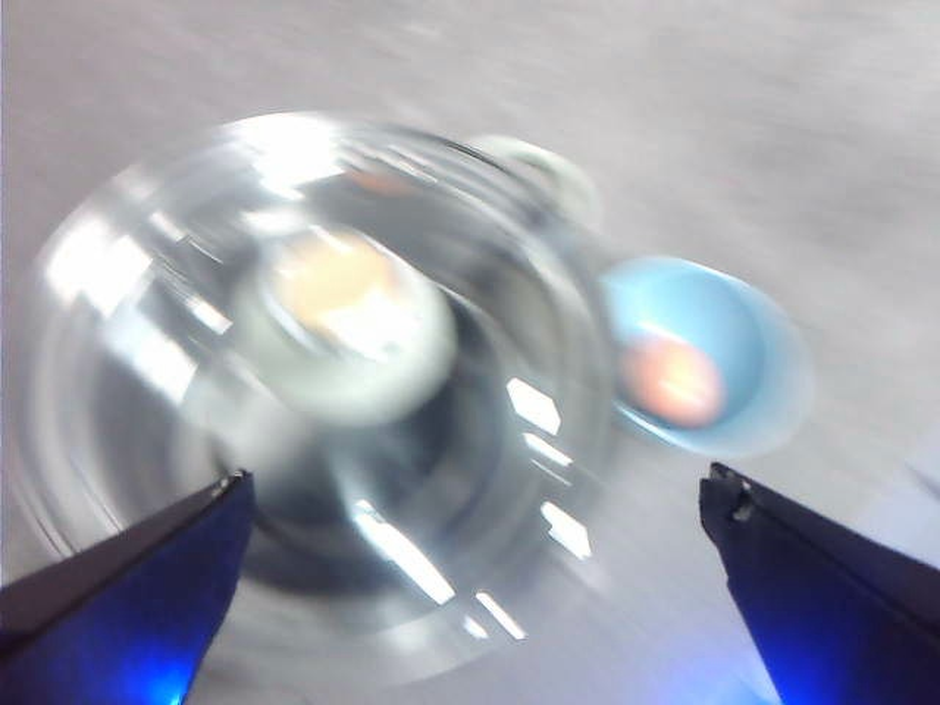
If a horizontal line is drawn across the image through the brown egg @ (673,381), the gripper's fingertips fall below it.
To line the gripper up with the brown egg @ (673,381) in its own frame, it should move 0.117 m to the right and 0.086 m down.
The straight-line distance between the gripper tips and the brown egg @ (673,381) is 0.296 m.
